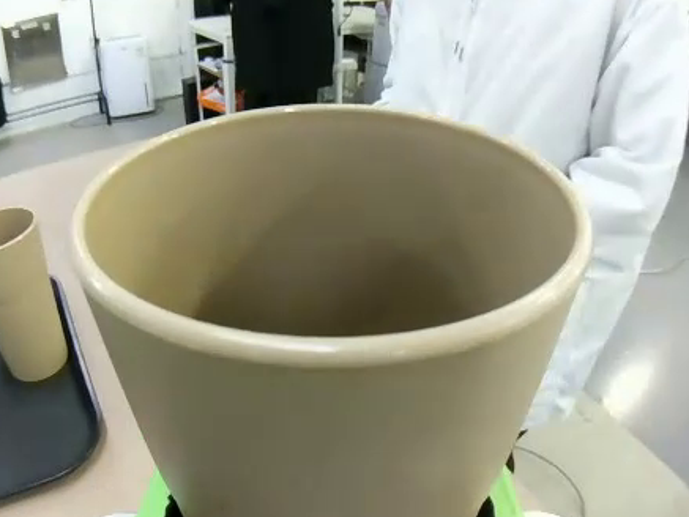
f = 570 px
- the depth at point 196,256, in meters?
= 0.115
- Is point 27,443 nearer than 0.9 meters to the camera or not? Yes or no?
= yes
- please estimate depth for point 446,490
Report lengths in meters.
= 0.077
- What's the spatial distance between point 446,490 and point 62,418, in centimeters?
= 48.9
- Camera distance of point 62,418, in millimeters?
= 466
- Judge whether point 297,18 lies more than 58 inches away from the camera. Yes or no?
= yes
